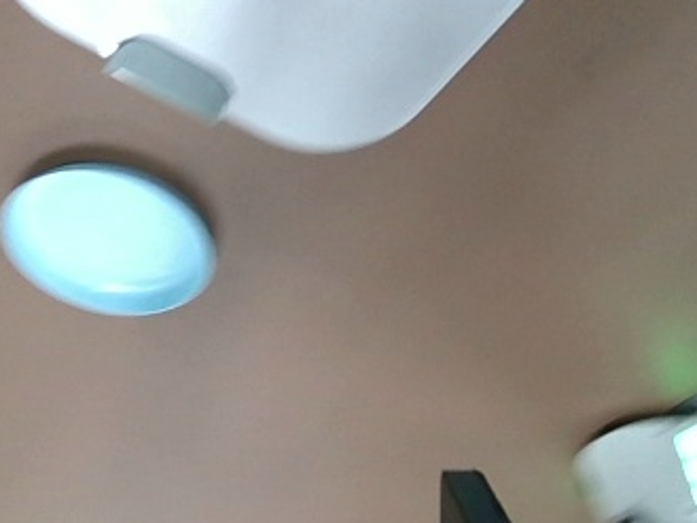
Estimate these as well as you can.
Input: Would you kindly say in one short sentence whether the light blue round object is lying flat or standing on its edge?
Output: The light blue round object is lying flat.
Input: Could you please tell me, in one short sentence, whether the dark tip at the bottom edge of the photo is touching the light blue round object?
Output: No, the dark tip is not touching the light blue round object.
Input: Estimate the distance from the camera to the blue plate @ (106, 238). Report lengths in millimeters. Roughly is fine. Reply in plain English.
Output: Close to 734 mm.
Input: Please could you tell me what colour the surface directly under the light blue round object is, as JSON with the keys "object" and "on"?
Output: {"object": "light blue round object", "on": "brown surface"}
